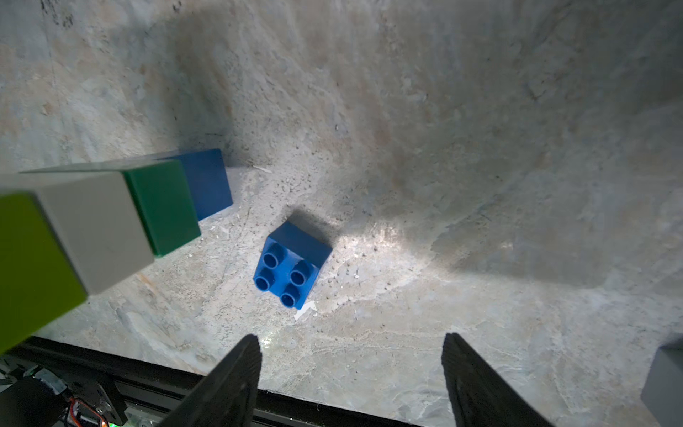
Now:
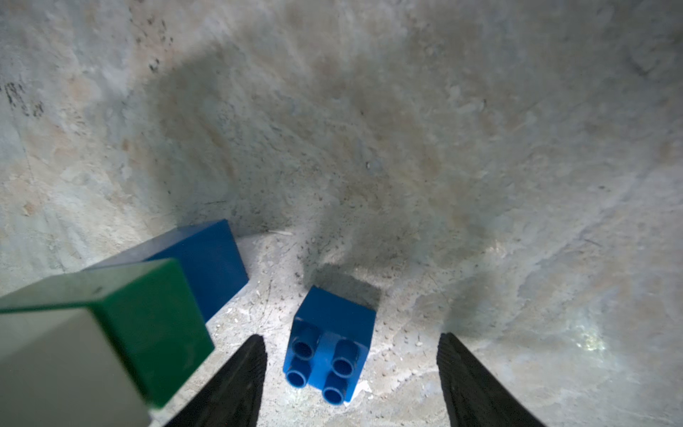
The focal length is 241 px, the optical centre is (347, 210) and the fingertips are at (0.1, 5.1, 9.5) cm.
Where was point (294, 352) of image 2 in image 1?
[262, 263]
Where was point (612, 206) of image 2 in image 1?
[502, 192]
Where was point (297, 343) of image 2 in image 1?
[266, 255]
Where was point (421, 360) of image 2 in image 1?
[356, 290]
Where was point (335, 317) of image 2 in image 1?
[296, 244]
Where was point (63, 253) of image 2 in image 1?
[74, 154]
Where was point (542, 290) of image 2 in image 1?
[448, 247]
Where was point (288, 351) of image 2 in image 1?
[257, 265]
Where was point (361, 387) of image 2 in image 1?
[309, 305]
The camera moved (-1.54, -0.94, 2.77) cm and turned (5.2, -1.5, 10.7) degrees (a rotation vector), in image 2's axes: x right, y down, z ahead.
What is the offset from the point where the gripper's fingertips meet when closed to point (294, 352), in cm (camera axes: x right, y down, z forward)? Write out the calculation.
In image 1: (262, 263)
Lens distortion: small
With the camera's turn undone = (262, 263) rotated by (-5.2, 1.5, -10.7) degrees = (280, 301)
Disparity in y = 301 − 352 = -51 px
Pixels from centre = 301 − 210 = 91 px
Depth = (focal length × move down − pixels from centre × move ahead) / disparity = (241 × (-0.94) − 91 × 2.77) / (-51) = (-226.54 − 252.07) / (-51) = -478.61 / (-51) = 9.4 cm
Right of the camera ≈ -2.1 cm
Down from the camera ≈ 5.2 cm
Offset = (right, down, depth) − fingertips = (-2.1, 5.2, 9.4) − (0.1, 5.1, 9.5) = (-2.2, 0.1, -0.1) cm
Would closing now pinch that exact spot? maybe
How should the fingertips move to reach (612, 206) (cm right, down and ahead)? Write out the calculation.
In image 1: (502, 192)
Lens distortion: small
With the camera's turn undone = (502, 192) rotated by (-5.2, 1.5, -10.7) degrees = (506, 184)
Disparity in x = 506 − 612 = -106 px
Pixels from centre = 506 − 347 = 159 px
Depth = (focal length × move right − pixels from centre × move ahead) / disparity = (241 × (-1.54) − 159 × 2.77) / (-106) = (-371.14 − 440.43) / (-106) = -811.57 / (-106) = 7.7 cm
Right of the camera = (x − centre x) × depth / focal length = (612 − 347) × 7.7 / 241 = 8.5 cm
Down from the camera = (y − centre y) × depth / focal length = (206 − 210) × 7.7 / 241 = -0.1 cm
Offset = (right, down, depth) − fingertips = (8.5, -0.1, 7.7) − (0.1, 5.1, 9.5) = (8.4, -5.2, -1.8) cm
Would closing now pinch that exact spot? no
